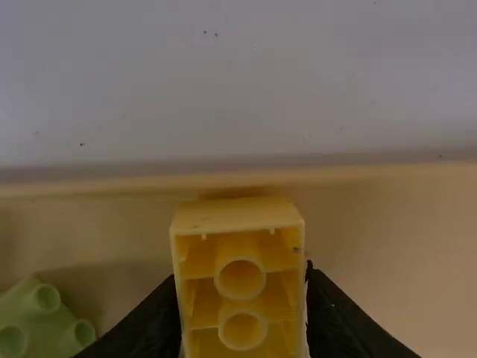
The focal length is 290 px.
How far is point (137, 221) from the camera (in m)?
0.092
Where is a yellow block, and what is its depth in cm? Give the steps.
Pixel: (240, 237)
Endpoints: (175, 278), (304, 276)
Span in the image = √((304 − 175)² + (278 − 276)²) = 129 px
True span ≈ 3.2 cm
Distance from the camera = focal length × true span ÷ span in the image = 290 × 3.2 ÷ 129 = 7.2 cm
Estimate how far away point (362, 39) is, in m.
0.087
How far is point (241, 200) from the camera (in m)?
0.085
